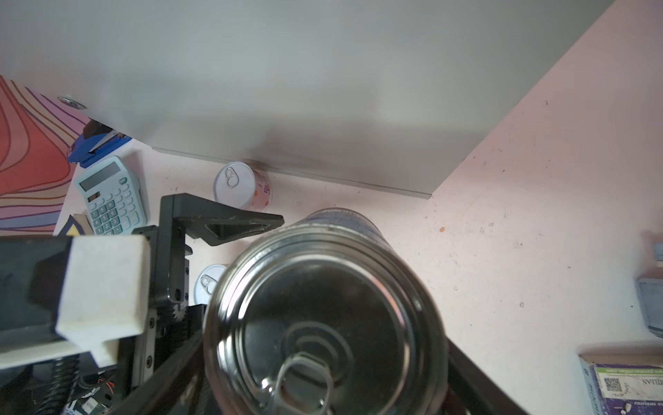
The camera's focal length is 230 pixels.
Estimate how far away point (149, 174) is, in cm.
48.8
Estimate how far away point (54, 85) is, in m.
0.269
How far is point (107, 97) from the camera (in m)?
0.264
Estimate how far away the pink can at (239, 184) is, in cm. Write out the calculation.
Real size ≈ 9.1 cm
Opposite edges: (215, 177), (271, 194)
Size in pixels = √((271 − 215)² + (194 − 177)²) = 59 px
Distance = focal length × real size ÷ size in pixels = 230 × 9.1 ÷ 59 = 35.5 cm
